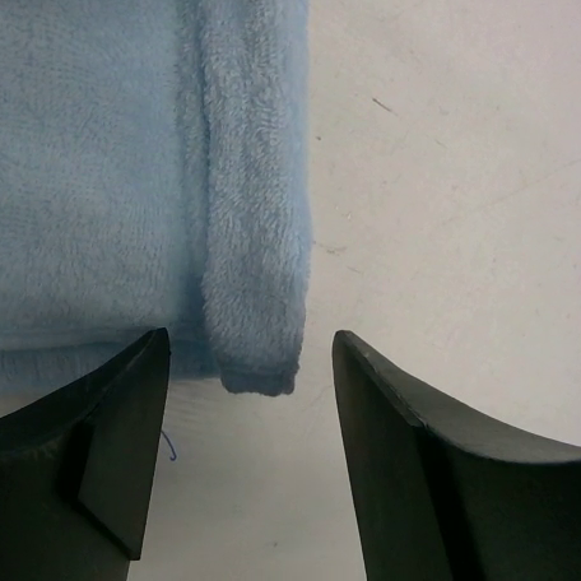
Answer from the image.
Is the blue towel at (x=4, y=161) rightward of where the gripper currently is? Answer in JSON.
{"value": false}
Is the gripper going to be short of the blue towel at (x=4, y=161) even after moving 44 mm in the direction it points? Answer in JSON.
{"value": false}
